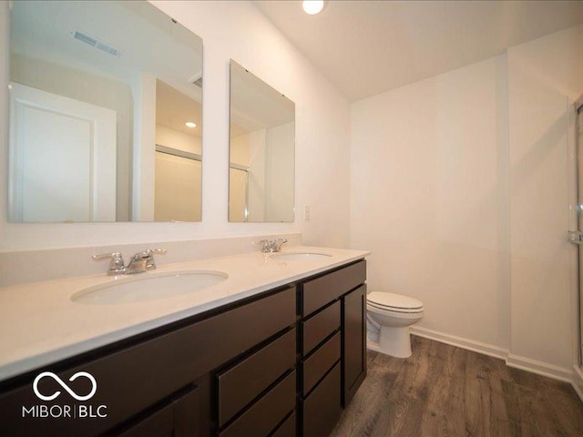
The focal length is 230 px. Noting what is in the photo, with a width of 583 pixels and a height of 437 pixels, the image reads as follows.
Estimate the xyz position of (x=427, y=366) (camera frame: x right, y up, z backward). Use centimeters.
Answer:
(101, -110, -167)

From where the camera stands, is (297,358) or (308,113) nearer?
(297,358)

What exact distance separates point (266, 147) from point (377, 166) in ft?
4.49

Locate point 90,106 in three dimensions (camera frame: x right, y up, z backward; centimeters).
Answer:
(-74, 41, -83)

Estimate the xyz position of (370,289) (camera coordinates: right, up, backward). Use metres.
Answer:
(0.85, -0.76, -2.42)

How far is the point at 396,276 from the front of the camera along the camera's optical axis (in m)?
2.26

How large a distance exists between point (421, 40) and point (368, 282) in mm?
2155

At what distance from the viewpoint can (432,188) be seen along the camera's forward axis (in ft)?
6.87

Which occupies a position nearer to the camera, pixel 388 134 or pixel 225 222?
pixel 225 222

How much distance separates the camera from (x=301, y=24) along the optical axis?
1.56 m

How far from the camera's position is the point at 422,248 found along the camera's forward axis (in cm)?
214

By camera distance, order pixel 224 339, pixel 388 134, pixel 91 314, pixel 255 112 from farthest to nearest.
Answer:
pixel 388 134
pixel 255 112
pixel 224 339
pixel 91 314

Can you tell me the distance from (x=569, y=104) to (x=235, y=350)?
99.2 inches

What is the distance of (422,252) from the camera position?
2141mm

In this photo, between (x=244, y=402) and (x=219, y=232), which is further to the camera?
(x=219, y=232)

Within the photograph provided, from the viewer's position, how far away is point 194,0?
3.71ft

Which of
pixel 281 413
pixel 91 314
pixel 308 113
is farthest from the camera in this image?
pixel 308 113

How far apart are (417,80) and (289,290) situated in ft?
7.91

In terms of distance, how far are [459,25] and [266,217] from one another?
1.87 metres

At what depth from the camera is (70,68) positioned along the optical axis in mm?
802

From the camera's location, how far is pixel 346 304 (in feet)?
3.88

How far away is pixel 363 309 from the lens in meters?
1.38

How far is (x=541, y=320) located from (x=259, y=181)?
2214 mm
